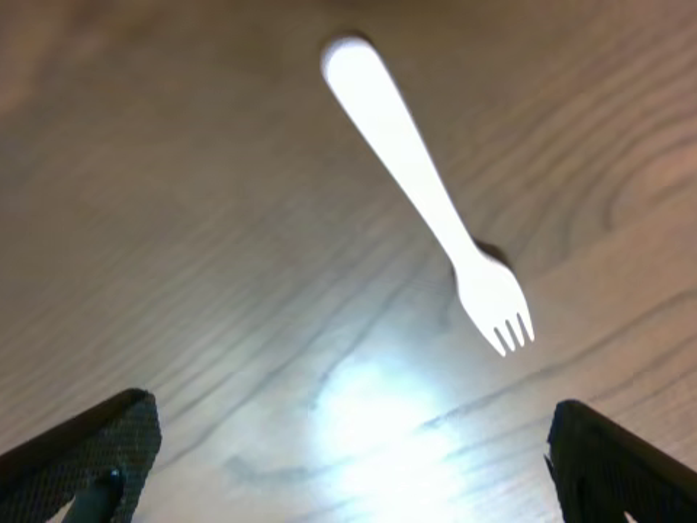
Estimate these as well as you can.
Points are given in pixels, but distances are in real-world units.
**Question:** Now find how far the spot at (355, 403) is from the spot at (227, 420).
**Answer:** ~6.2 centimeters

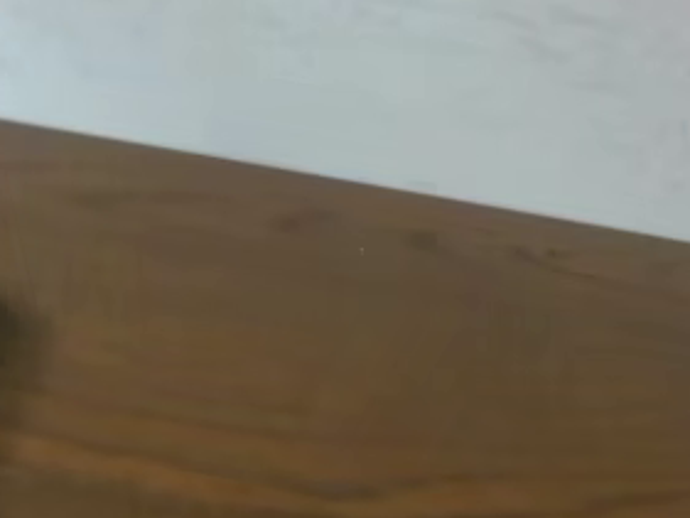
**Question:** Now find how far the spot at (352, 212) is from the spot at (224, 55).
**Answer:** ~14.3 centimeters

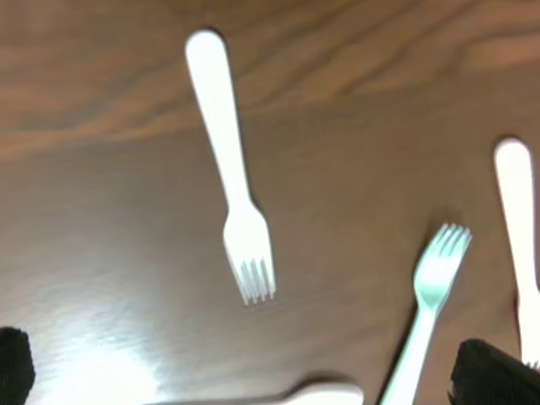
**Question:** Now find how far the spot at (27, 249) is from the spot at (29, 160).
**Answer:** ~5.3 centimeters

